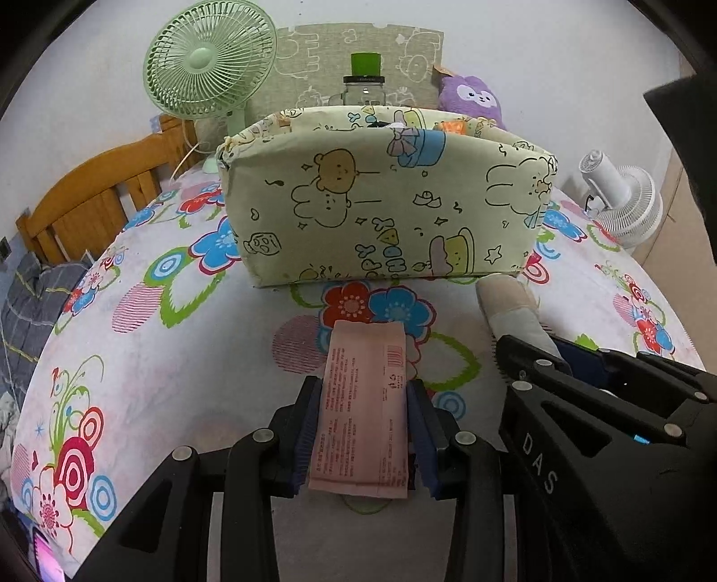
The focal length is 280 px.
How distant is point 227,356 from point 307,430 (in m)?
0.079

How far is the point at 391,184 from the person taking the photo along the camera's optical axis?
127 millimetres

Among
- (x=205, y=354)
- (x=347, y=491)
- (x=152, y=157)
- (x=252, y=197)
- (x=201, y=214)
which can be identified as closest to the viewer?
(x=347, y=491)

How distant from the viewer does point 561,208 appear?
0.971ft

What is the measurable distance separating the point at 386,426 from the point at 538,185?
155 millimetres

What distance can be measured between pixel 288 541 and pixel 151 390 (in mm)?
113

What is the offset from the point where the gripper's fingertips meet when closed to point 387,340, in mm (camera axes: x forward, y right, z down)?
(8, 13, -21)

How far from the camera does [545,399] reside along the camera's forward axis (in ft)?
0.220

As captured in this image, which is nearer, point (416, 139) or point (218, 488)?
point (218, 488)

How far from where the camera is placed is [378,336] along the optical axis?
0.464 feet

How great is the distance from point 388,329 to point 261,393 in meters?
0.074

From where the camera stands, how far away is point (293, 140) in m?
0.104

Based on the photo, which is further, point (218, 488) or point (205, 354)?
point (205, 354)

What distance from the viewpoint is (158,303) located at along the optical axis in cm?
17.1

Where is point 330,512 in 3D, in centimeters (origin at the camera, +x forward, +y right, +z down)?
(9.0, -1.3, 8.1)

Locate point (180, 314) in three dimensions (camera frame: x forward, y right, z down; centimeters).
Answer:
(16.4, -12.7, 0.1)

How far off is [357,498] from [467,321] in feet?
0.378

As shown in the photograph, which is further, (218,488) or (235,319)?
(235,319)

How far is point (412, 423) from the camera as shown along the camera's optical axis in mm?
98

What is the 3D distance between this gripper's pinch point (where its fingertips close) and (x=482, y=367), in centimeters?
6.6

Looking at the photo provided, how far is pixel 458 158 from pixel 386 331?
0.098m

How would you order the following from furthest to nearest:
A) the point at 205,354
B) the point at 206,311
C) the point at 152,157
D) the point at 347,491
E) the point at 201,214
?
the point at 152,157
the point at 201,214
the point at 206,311
the point at 205,354
the point at 347,491

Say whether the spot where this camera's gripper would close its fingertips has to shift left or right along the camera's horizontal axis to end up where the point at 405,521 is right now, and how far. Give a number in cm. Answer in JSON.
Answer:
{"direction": "right", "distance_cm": 1.8}

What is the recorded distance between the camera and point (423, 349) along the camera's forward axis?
5.72 inches

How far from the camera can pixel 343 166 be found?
0.116 meters

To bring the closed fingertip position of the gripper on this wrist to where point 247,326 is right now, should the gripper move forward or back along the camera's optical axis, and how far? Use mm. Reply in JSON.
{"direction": "forward", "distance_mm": 26}

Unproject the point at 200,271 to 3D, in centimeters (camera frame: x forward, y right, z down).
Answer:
(19.4, -13.0, -3.4)
